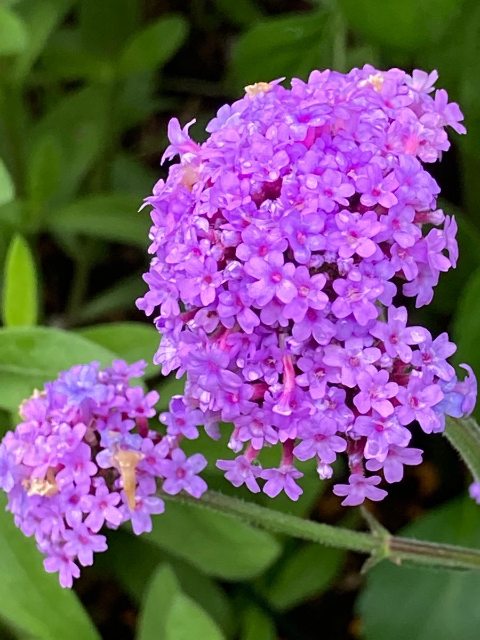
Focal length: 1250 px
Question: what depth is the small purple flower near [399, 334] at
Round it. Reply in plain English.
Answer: Seen from the camera, the small purple flower near [399, 334] lies at a depth of 14 centimeters.

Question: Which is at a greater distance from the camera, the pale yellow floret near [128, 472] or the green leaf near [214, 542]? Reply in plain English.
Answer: Comparing the green leaf near [214, 542] and the pale yellow floret near [128, 472], the more distant object is the green leaf.

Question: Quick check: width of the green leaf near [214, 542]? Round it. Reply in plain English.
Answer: The width of the green leaf near [214, 542] is 1 centimeter.

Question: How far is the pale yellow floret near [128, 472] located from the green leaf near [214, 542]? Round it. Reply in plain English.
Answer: The distance from the pale yellow floret near [128, 472] to the green leaf near [214, 542] is 5 centimeters.

